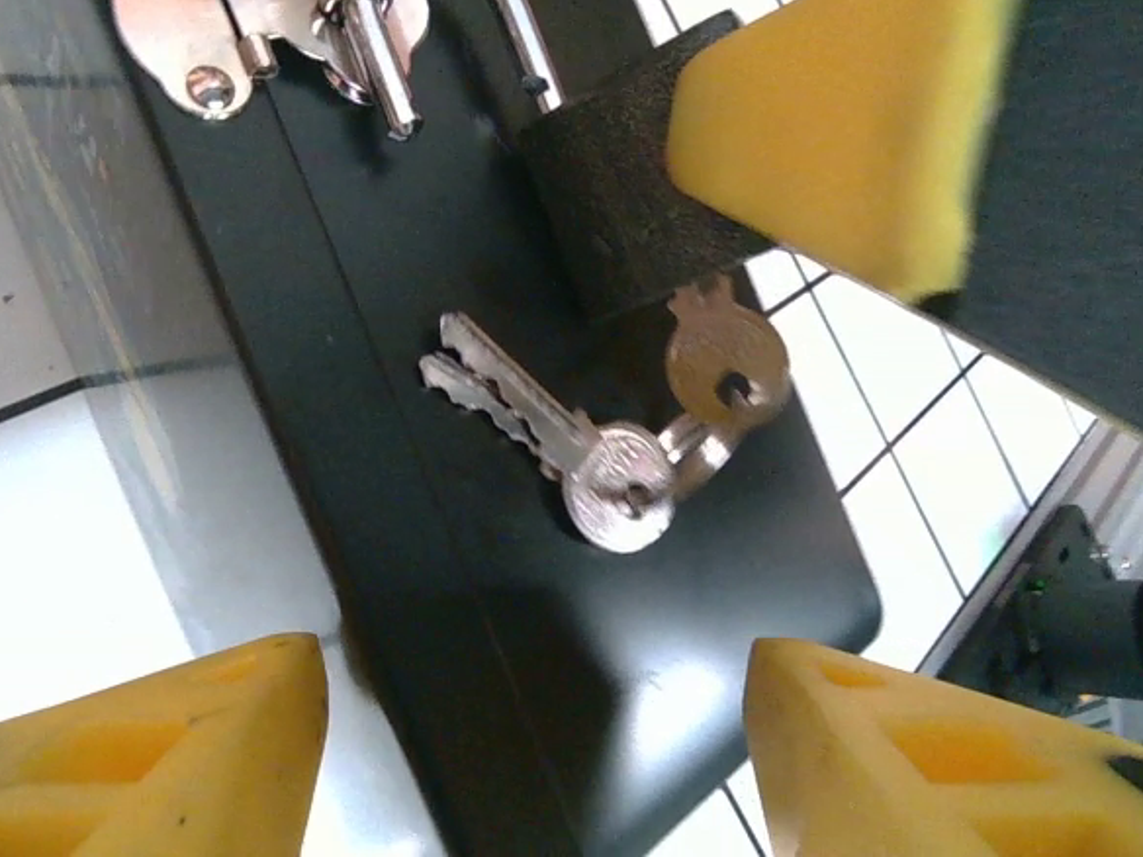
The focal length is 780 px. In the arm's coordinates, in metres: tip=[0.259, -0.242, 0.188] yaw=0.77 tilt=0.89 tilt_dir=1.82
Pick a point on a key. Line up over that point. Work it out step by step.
Key: pixel (721, 339)
Spot straight below the gripper: (523, 672)
Error right in the picture ≈ 0.022 m
Error up in the picture ≈ 0.043 m
Picture right, in the arm's axes = (cos(yaw), sin(yaw)) = (cos(0.77), sin(0.77)) = (0.718, 0.696)
Picture up, in the arm's axes = (-sin(yaw), cos(yaw)) = (-0.696, 0.718)
Move = error right × picture right + error up × picture up = 0.022 × (0.718, 0.696) + 0.043 × (-0.696, 0.718) = (-0.014, 0.046) m
New position = tip + move = (0.259, -0.242) + (-0.014, 0.046) = (0.245, -0.196) m
Distance to move = √((-0.014)² + 0.046²) = 0.048 m
Already lined up (within 0.02 m)? 0.048 ≥ 0.02, so no
